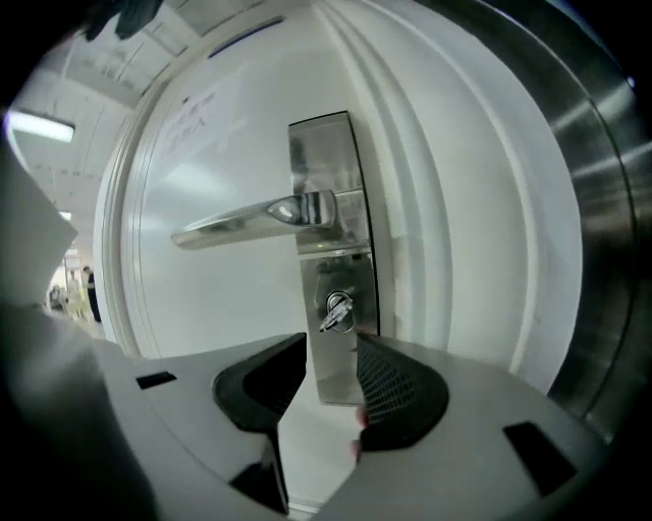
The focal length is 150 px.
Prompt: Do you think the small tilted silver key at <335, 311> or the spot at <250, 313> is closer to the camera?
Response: the small tilted silver key at <335, 311>

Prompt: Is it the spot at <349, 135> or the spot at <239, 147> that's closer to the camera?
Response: the spot at <349, 135>

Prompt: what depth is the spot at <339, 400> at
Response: 14.0 centimetres

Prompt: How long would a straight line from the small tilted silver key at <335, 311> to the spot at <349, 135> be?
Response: 16.9 centimetres

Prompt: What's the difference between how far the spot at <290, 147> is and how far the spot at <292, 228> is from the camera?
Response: 5.9 centimetres

